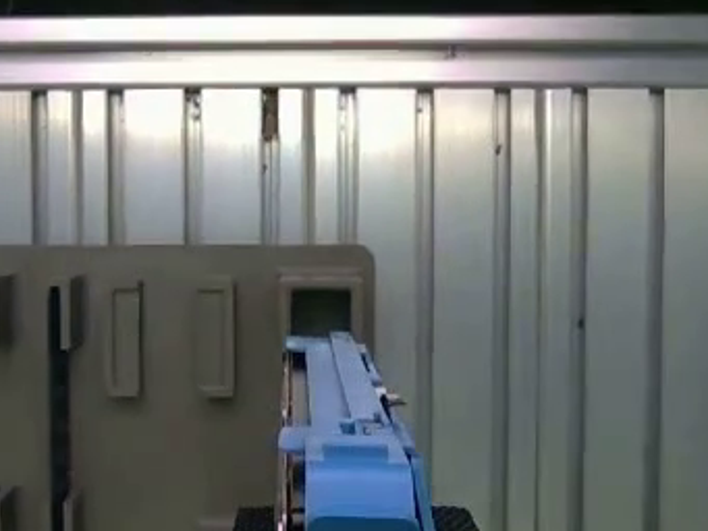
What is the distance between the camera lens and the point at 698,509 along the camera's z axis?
1.442ft

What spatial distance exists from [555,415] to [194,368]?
0.608ft

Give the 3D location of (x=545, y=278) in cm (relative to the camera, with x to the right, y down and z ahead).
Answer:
(9.7, 0.6, 43.0)

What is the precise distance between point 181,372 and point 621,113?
0.843 ft

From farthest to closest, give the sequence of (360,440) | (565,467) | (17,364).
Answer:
1. (565,467)
2. (17,364)
3. (360,440)

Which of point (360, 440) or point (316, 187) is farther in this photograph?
point (316, 187)

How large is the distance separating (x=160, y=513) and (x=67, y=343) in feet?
0.33

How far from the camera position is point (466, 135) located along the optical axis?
0.42 meters

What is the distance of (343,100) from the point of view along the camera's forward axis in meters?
0.42

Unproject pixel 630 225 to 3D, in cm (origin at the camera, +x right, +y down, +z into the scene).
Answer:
(13.9, -2.1, 42.8)

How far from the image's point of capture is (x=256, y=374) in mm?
411

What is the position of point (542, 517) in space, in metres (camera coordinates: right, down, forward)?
(0.096, 0.129, 0.436)

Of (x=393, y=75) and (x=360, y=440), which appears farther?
(x=393, y=75)

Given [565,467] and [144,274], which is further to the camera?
[565,467]

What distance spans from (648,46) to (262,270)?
22.4 cm

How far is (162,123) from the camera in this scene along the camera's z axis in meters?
0.41

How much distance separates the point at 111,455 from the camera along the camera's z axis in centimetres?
41.1

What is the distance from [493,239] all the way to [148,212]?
6.91 inches

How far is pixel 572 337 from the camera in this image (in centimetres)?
43.5

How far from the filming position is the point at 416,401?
1.406ft

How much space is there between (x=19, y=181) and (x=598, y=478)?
1.092 feet

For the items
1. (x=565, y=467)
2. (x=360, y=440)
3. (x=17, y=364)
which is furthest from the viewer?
(x=565, y=467)

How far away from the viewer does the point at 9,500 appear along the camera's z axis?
0.40 m
